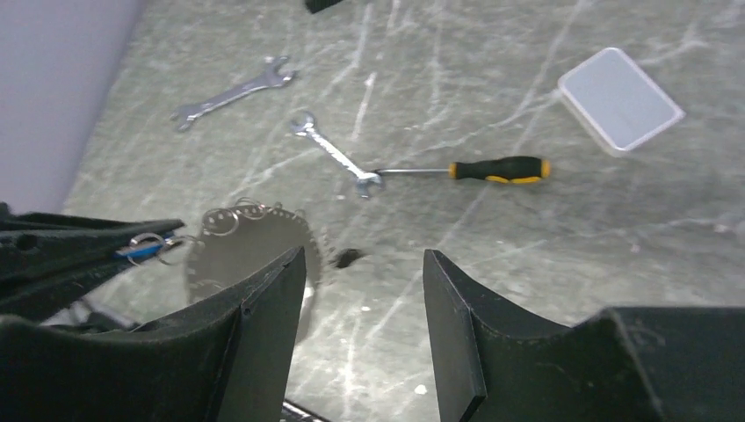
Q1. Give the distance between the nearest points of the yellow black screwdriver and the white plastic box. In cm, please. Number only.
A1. 5

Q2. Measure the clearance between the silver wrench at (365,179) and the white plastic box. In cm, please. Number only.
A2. 22

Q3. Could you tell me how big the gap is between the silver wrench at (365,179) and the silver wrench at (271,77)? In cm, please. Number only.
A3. 6

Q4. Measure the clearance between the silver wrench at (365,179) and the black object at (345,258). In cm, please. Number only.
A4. 7

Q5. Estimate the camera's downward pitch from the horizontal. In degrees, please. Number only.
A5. 67

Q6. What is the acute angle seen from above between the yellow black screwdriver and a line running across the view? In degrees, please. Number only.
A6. 7

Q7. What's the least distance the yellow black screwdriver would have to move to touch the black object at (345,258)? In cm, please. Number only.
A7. 10

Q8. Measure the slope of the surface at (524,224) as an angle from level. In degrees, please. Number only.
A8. 0

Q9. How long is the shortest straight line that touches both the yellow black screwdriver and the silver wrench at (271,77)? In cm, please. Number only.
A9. 22

